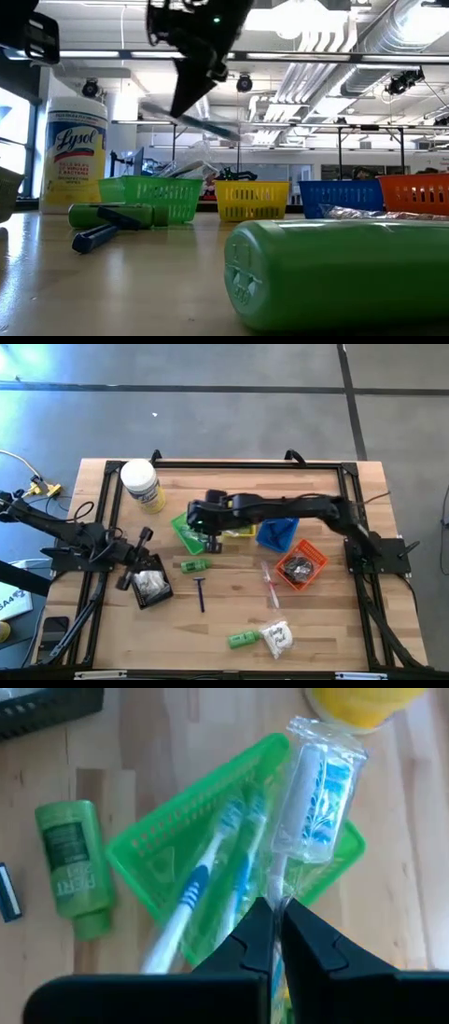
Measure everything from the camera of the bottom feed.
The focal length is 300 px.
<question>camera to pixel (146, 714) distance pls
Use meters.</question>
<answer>I'd estimate 0.263 m.</answer>
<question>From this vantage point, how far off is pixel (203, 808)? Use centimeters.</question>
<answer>Around 23.3 cm.</answer>
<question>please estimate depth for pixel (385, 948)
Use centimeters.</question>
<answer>27.3 cm from the camera.</answer>
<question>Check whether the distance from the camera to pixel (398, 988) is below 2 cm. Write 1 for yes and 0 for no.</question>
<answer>0</answer>
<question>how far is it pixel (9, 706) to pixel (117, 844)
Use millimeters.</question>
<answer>They're about 110 mm apart.</answer>
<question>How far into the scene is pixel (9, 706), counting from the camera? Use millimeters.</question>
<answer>Its depth is about 198 mm.</answer>
